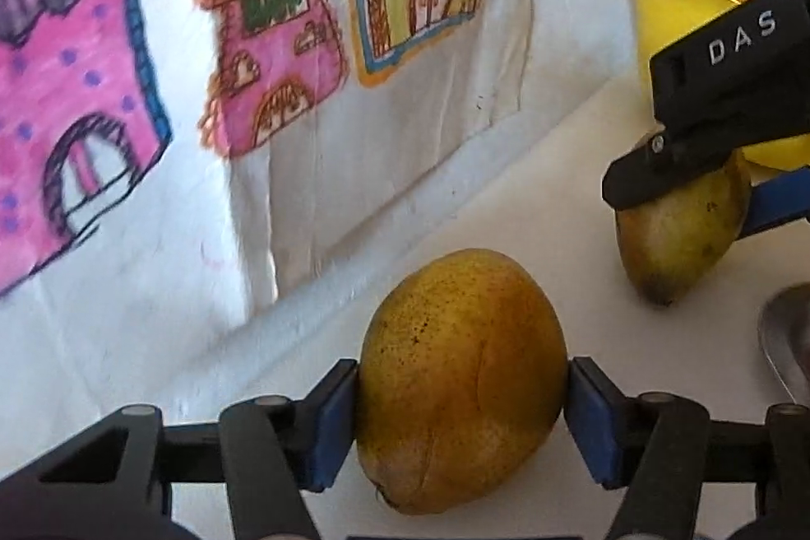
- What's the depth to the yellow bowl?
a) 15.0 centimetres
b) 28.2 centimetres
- b
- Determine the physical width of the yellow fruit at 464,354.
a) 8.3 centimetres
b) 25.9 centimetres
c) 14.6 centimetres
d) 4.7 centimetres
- d
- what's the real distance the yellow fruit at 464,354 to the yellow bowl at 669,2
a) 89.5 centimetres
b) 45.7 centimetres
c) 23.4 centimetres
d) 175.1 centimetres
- c
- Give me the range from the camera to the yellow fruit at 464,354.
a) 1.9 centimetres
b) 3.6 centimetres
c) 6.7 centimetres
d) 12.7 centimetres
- d
